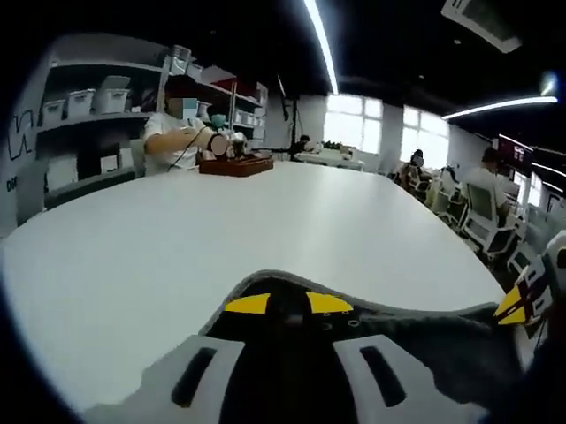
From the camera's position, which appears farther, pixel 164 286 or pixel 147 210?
pixel 147 210

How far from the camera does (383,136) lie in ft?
13.371

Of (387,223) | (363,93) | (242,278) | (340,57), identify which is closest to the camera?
(242,278)

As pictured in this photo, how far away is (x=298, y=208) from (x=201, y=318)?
0.266m

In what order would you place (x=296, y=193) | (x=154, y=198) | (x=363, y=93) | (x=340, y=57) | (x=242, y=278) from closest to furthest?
(x=242, y=278), (x=154, y=198), (x=296, y=193), (x=340, y=57), (x=363, y=93)

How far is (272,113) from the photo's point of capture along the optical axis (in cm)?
460.0

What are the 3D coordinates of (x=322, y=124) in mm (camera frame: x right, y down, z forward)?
(911, -2209, 4339)

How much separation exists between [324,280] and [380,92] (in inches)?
207.26

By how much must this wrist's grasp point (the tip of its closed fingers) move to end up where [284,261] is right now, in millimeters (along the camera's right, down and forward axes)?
(0, 3, 76)

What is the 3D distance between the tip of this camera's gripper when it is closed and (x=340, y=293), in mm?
54

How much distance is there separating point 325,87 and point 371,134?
1.692 metres

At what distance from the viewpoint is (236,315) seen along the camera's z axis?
3.32 inches

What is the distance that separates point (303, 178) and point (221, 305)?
50.9 centimetres

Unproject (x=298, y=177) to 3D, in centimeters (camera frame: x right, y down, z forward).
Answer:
(4.0, -11.5, 61.3)

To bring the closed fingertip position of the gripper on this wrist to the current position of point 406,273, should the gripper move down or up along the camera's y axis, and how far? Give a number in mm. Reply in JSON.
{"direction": "down", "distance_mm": 33}

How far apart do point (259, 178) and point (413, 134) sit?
5.117 meters

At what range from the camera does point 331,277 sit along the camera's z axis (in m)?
0.186

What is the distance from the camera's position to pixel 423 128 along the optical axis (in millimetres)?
3637

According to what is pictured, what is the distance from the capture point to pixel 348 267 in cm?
20.8

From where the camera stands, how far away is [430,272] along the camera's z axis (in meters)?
0.212

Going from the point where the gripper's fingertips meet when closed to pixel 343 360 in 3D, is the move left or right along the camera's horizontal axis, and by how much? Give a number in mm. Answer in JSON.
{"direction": "right", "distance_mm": 22}

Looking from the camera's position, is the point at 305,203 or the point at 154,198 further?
the point at 305,203

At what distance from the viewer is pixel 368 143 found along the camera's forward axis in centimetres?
425.6

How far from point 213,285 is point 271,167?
560 millimetres

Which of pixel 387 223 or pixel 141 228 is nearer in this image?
pixel 141 228

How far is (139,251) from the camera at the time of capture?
0.155 metres

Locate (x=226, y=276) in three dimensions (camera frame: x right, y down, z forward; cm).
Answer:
(-5.6, 6.1, 16.1)
